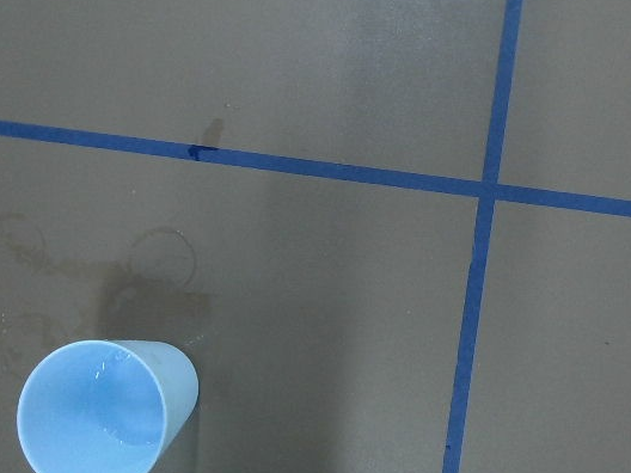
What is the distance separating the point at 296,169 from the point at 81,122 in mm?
146

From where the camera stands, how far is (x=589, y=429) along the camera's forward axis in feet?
1.075

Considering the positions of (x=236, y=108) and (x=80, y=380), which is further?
(x=236, y=108)

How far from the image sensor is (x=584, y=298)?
33.1 cm

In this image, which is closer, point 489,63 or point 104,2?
point 489,63

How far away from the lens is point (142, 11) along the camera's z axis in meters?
0.368

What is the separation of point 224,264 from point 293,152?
84 millimetres

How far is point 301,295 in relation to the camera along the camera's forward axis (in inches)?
13.74

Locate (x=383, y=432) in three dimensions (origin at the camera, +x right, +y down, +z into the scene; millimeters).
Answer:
(42, 123, 340)

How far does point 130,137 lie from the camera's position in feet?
1.198

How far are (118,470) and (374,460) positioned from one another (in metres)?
0.149

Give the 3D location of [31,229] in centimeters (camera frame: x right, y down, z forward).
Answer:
(-18.6, -0.4, 36.9)

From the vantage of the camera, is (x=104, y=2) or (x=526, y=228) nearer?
(x=526, y=228)

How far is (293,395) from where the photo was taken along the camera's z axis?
34.7 cm

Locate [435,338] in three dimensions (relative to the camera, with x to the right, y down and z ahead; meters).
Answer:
(0.075, 0.064, 0.339)

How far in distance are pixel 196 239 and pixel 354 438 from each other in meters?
0.161

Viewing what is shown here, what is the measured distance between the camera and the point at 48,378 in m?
0.296

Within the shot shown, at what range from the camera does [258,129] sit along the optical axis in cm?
35.7

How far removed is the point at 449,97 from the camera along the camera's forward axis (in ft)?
1.133

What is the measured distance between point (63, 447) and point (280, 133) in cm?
21.9

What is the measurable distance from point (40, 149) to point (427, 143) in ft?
0.829
